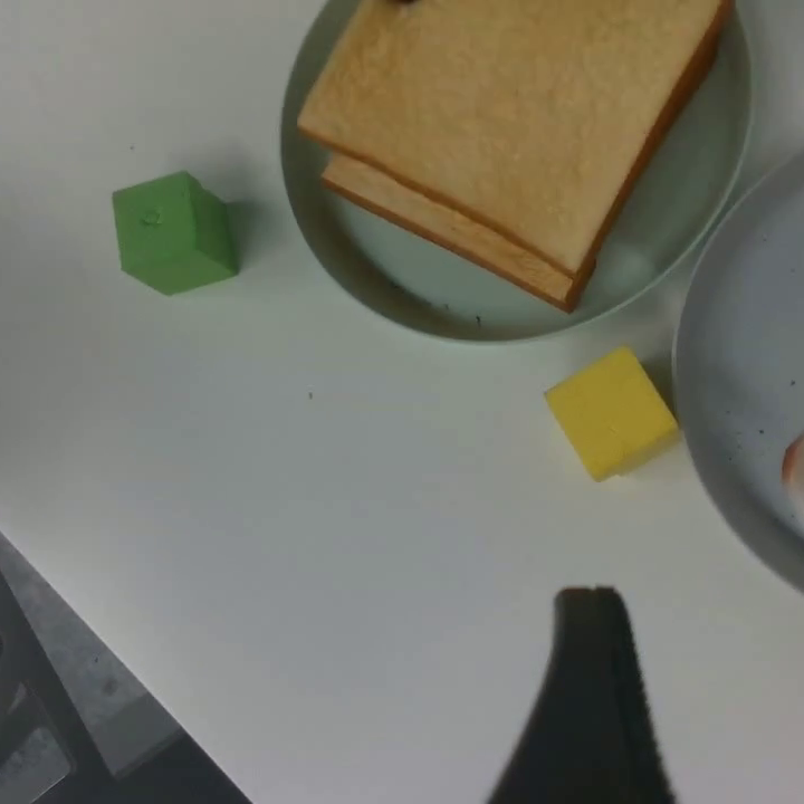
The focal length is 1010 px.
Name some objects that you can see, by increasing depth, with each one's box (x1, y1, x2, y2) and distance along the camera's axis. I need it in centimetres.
yellow cube: [545, 347, 679, 481]; 35.4 cm
bread slice: [298, 0, 733, 272]; 37.2 cm
bread slice: [323, 155, 590, 312]; 40.8 cm
green cube: [113, 172, 238, 295]; 41.1 cm
gray round plate: [280, 0, 752, 341]; 41.7 cm

